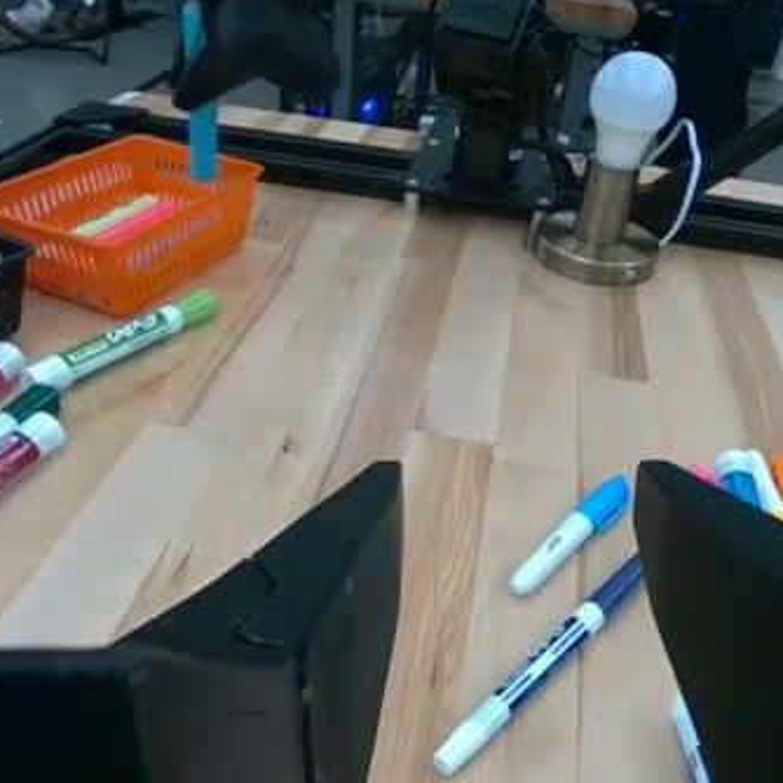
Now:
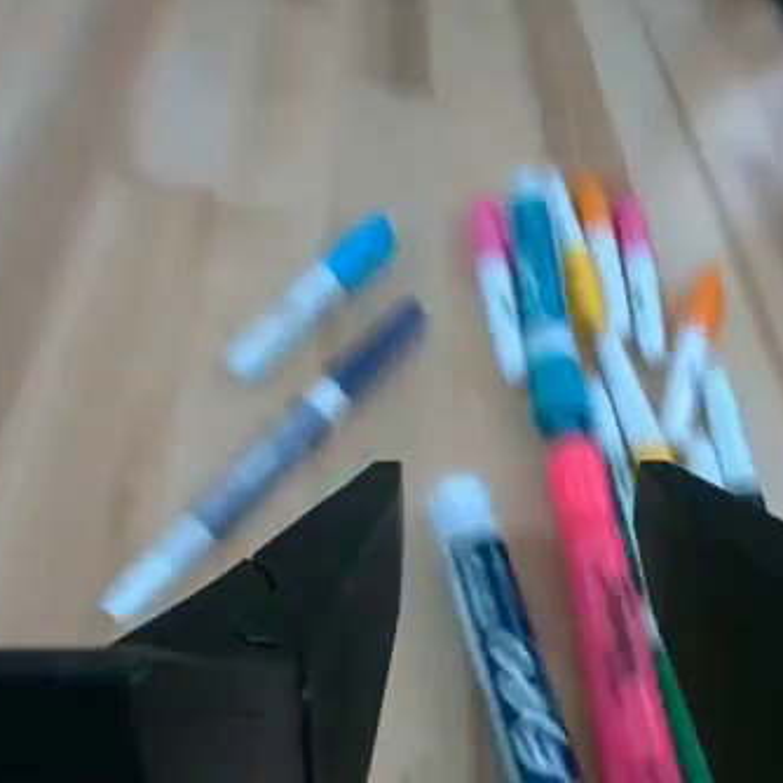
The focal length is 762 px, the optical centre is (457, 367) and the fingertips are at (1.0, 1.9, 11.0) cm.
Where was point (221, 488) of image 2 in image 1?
[516, 676]
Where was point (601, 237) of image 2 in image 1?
out of view
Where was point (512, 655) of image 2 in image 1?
out of view
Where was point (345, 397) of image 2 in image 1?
[599, 611]
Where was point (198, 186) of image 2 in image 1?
[480, 442]
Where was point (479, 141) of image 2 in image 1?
[690, 419]
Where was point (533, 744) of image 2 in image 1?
out of view
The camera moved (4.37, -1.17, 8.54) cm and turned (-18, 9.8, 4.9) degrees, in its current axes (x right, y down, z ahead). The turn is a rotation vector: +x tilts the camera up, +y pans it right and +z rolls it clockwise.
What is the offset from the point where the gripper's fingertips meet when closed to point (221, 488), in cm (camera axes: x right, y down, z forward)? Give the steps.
Match in image 1: (516, 676)
Lens distortion: small
Corrected for the turn = (516, 676) rotated by (18, -9.8, -4.9) degrees = (399, 421)
Disparity in x = 399 - 221 = 178 px
Pixels from centre = 399 - 457 = -58 px
Depth = (focal length × move right - pixels from centre × move ahead) / disparity = (762 × 4.37 - (-58) × 8.54) / 178 = (3329.94 - (-495.32)) / 178 = 3825.26 / 178 = 21.5 cm
Right of the camera = (x - centre x) × depth / focal length = (221 - 457) × 21.5 / 762 = -6.7 cm
Down from the camera = (y - centre y) × depth / focal length = (488 - 367) × 21.5 / 762 = 3.4 cm
From the fingertips = (right, down, depth) - fingertips = (-6.7, 3.4, 21.5) - (1.0, 1.9, 11.0) = (-7.7, 1.5, 10.5) cm
Between the fingers? no
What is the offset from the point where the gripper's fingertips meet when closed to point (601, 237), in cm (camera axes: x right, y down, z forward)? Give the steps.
Match in image 1: out of view, so can't triangulate
Depth by eye ≈ 30.2 cm
Right of the camera = (x - centre x) × depth / focal length = (601 - 457) × 30.2 / 762 = 5.7 cm
Down from the camera = (y - centre y) × depth / focal length = (237 - 367) × 30.2 / 762 = -5.2 cm
From the fingertips = (right, down, depth) - fingertips = (5.7, -5.2, 30.2) - (1.0, 1.9, 11.0) = (4.7, -7.1, 19.2) cm
Between the fingers? no
